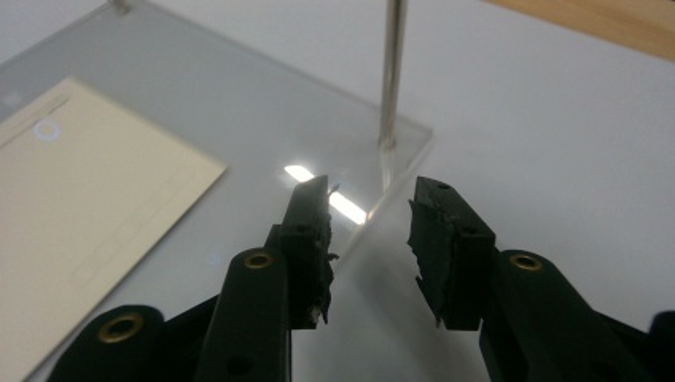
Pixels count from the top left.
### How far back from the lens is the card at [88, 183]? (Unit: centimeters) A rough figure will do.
~16 centimeters

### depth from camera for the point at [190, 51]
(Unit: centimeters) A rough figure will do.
~21 centimeters

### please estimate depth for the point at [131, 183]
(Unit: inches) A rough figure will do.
~6 inches

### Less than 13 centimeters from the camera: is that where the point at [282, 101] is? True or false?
False

